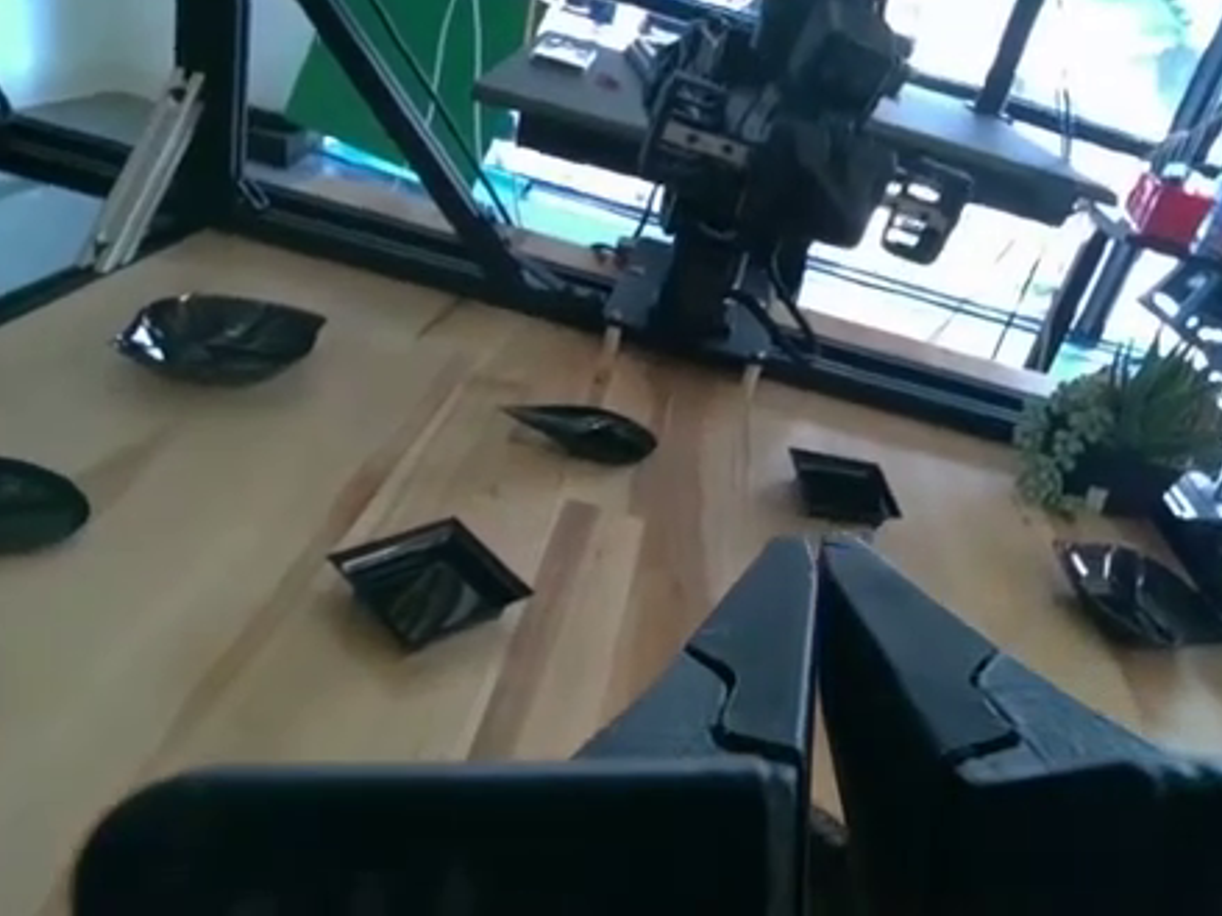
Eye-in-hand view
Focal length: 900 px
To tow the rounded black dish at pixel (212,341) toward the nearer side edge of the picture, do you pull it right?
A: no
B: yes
A
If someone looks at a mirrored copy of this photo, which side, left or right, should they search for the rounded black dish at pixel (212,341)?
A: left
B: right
B
